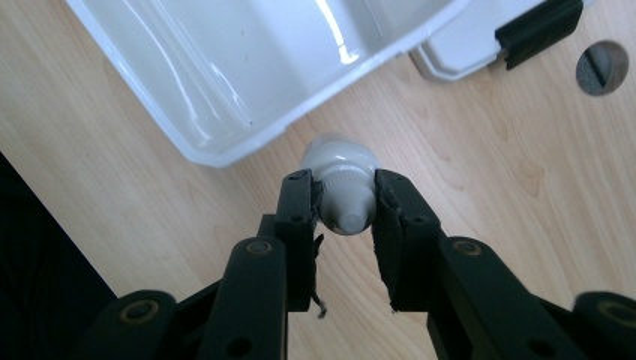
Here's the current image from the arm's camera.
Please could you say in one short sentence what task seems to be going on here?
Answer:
The gripper seems to be picking up or moving a small grey and white object.
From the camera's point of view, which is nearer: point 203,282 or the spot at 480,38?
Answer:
The spot at 480,38
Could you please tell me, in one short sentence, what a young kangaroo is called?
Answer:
A young kangaroo is called a joey.
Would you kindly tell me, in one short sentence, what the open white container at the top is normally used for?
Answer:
It is normally used for holding or storing things.
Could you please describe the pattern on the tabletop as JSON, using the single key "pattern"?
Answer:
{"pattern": "wood grain"}
